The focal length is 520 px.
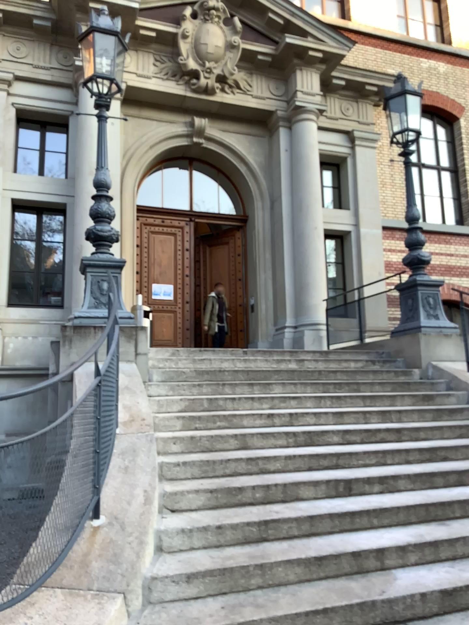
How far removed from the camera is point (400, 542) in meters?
3.12

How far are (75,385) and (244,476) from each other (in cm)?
156

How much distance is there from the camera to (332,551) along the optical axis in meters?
2.98

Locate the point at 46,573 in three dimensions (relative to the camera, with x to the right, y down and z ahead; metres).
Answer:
(-0.87, 1.25, 2.40)

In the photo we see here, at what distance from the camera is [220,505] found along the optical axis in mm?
3332

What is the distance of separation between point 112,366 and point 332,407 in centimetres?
243

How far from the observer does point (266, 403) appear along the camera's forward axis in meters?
4.93

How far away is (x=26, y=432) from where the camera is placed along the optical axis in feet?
7.56

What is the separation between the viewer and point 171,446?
12.8 ft

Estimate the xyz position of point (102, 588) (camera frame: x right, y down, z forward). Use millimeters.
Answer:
(-599, 1294, 2363)

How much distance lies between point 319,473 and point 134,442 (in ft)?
4.53

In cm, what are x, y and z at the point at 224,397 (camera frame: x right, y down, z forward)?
(-8, 88, 495)

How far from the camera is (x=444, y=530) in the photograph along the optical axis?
322 cm

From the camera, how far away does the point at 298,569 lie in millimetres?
2873

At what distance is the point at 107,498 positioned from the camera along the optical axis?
3018mm

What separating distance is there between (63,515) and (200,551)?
0.84 meters
